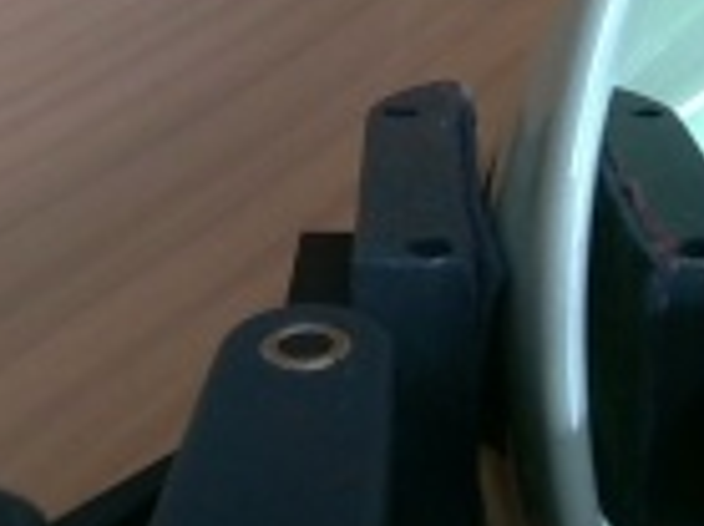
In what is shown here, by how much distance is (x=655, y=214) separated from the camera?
75 millimetres

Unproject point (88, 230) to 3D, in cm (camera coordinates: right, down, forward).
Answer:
(-2.8, -0.4, 11.9)

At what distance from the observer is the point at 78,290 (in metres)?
0.12

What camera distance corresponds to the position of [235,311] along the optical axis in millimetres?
122

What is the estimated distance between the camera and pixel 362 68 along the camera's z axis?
12.7 centimetres

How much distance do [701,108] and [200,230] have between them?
56mm

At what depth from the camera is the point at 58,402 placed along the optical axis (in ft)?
0.39

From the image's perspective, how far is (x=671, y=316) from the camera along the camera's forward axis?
0.07 m

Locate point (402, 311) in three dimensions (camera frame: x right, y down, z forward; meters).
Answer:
(0.004, 0.003, 0.077)

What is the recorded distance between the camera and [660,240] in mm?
72

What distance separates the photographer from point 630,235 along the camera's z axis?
7.4 cm

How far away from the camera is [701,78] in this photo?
0.377ft

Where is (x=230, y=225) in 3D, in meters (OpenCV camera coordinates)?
(-0.013, -0.004, 0.122)
